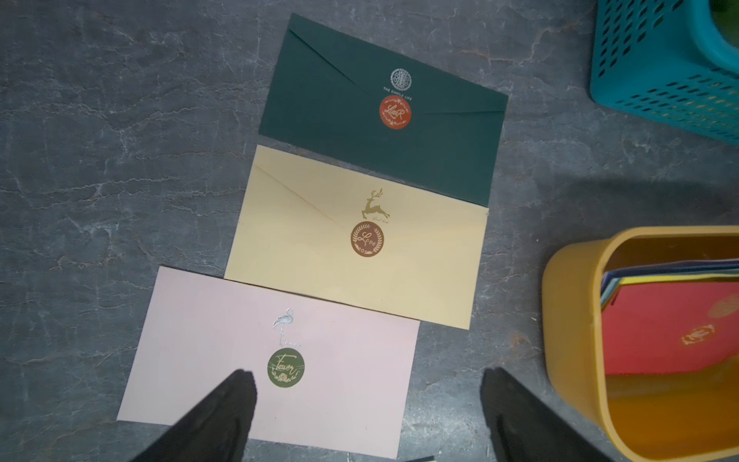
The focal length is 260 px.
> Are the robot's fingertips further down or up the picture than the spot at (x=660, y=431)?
up
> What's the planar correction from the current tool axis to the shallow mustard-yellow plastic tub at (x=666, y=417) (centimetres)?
26.5 to the right, then 15.3 down
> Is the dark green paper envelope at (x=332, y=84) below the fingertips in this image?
no
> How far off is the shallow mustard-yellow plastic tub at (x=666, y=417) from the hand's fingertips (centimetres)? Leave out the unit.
31.4
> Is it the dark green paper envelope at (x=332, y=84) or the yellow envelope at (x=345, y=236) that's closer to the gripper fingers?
yellow envelope
